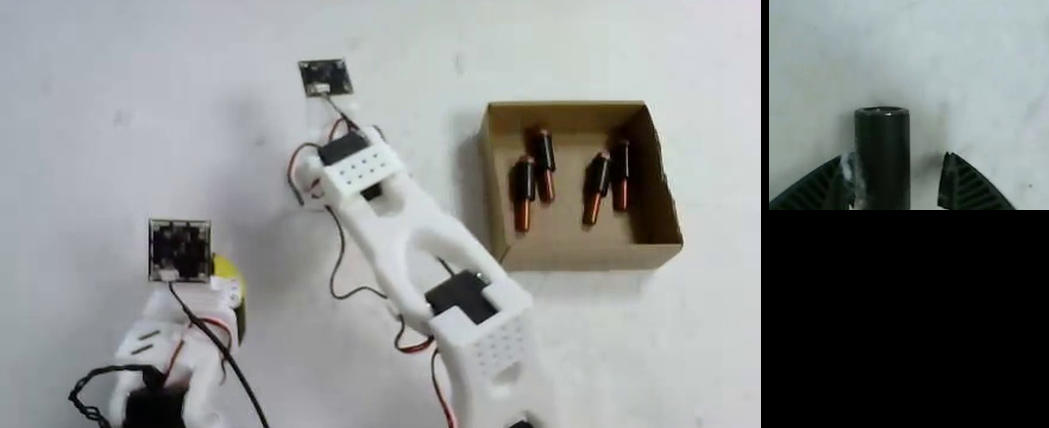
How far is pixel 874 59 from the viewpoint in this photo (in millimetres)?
134

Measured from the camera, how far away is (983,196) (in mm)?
109

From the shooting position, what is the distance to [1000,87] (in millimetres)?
135

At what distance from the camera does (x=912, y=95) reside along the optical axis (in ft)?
0.45

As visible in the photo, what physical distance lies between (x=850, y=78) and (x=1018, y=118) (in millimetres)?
62

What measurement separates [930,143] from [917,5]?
5.0 cm

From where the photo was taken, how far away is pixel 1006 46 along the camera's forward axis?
0.438 ft

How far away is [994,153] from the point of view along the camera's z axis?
5.41 inches

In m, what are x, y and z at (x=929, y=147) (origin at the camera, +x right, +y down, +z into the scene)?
(0.008, 0.016, 0.139)

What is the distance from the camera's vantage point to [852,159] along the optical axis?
12.3cm

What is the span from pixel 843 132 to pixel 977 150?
5.0 cm

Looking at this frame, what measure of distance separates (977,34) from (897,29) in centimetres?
2.8

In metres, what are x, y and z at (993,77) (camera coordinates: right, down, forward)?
(0.030, -0.010, 0.134)

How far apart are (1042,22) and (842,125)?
0.261ft

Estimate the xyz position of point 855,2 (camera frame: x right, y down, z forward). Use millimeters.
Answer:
(-19, -37, 133)

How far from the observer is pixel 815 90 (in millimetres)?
136

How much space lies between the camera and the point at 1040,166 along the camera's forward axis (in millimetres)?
138

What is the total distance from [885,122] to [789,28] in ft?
0.17
